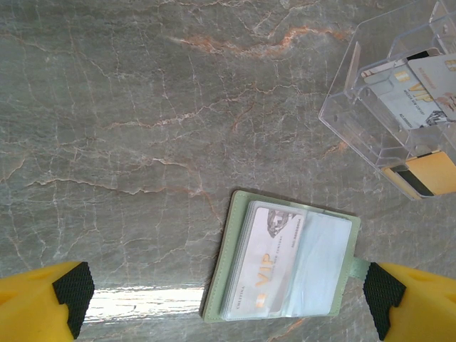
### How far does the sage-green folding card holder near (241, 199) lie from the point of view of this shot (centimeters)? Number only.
21.6

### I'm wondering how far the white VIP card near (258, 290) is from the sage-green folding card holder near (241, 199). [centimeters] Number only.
7.7

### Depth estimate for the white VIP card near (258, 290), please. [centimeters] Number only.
22.6

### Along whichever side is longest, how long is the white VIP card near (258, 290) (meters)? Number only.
0.093

